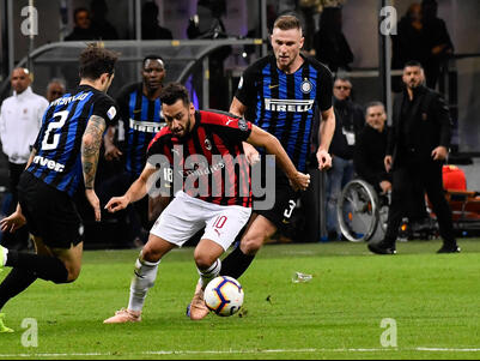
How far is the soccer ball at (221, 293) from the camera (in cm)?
937.5
